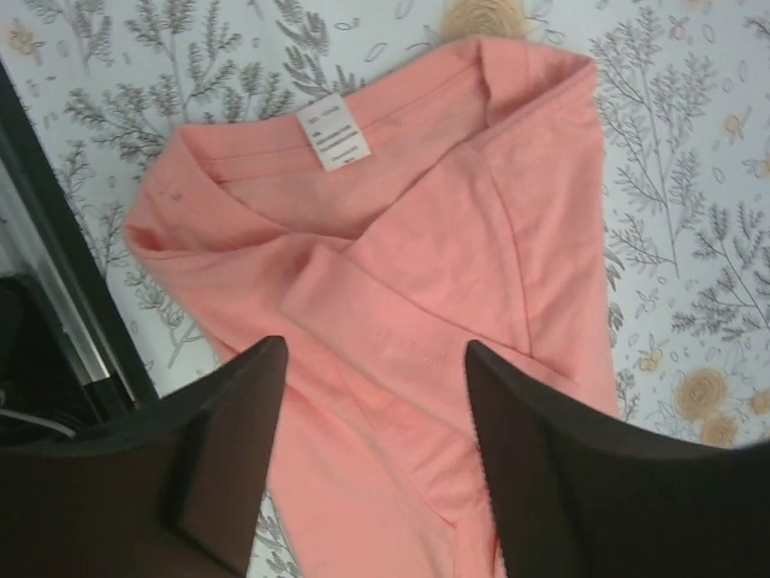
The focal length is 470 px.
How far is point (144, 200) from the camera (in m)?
0.224
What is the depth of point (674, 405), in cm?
32.5
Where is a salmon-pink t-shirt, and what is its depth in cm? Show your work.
Pixel: (458, 235)
Edge pixels: (197, 321), (606, 301)
Size in the image = sqrt((606 - 197)^2 + (321 - 301)^2) = 409 px
Real size: about 23.6 cm
Depth = focal length * real size / size in the image = 470 * 23.6 / 409 = 27.1 cm
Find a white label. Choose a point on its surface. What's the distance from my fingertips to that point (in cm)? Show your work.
Where the fingertips would meet: pixel (371, 350), depth: about 14.9 cm
White label: pixel (332, 131), depth: about 23.7 cm
Ahead = object depth - fingertip depth = 23.7 - 14.9 = 8.8 cm
Right of the fingertips: about -2.0 cm
Down from the fingertips: about -9.9 cm
Straight-line distance = sqrt(ahead^2 + right^2 + down^2) = sqrt(8.8^2 + (-2.0)^2 + (-9.9)^2) = 13.4 cm
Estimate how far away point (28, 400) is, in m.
0.253
